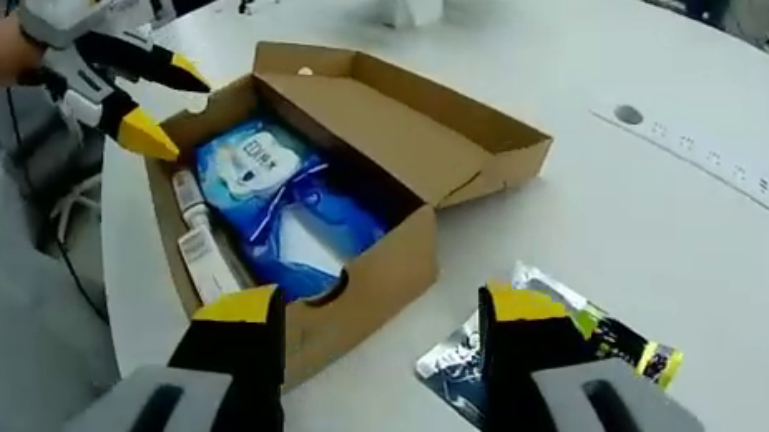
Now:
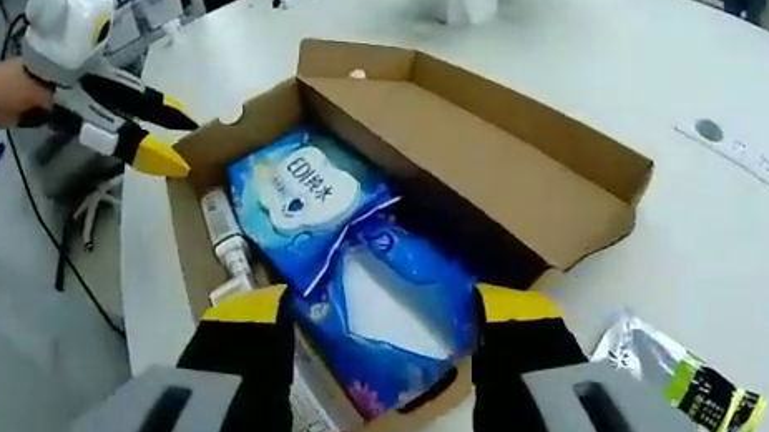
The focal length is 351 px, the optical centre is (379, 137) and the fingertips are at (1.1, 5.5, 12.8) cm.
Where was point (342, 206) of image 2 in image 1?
[284, 174]
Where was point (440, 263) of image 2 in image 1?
[354, 211]
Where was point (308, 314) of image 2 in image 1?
[251, 253]
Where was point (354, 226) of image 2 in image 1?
[290, 186]
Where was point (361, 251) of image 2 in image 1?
[295, 207]
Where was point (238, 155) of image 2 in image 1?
[203, 140]
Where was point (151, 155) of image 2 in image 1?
[135, 132]
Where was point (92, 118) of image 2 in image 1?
[77, 86]
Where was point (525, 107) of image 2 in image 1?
[442, 95]
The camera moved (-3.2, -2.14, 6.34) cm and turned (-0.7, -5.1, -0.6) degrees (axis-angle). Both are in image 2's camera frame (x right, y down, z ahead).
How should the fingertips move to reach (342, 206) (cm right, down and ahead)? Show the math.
In image 1: (284, 174)
Lens distortion: small
With the camera's turn undone = (284, 174) rotated by (0.7, 5.1, 0.6) degrees = (317, 168)
Shift in y = 168 − 206 = -38 px
Pixels from centre = 168 − 137 = 31 px
Depth = (focal length × move down − pixels from centre × move ahead) ÷ shift = (351 × (-2.14) − 31 × 6.34) ÷ (-38) = (-751.14 − 196.54) ÷ (-38) = -947.68 ÷ (-38) = 24.9 cm
Right of the camera = (x − centre x) × depth ÷ focal length = (342 − 379) × 24.9 ÷ 351 = -2.6 cm
Down from the camera = (y − centre y) × depth ÷ focal length = (206 − 137) × 24.9 ÷ 351 = 4.9 cm
Offset = (right, down, depth) − fingertips = (-2.6, 4.9, 24.9) − (1.1, 5.5, 12.8) = (-3.7, -0.6, 12.1) cm
Would closing now pinch that exact spot? no
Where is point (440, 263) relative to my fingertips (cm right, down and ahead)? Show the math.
In image 1: (354, 211)
Lens distortion: too large to triangulate
Estimated depth ≈ 19.0 cm
Right of the camera ≈ 3.5 cm
Down from the camera ≈ 7.2 cm
Offset = (right, down, depth) − fingertips = (3.5, 7.2, 19.0) − (1.1, 5.5, 12.8) = (2.4, 1.7, 6.2) cm
Would closing now pinch that exact spot? no
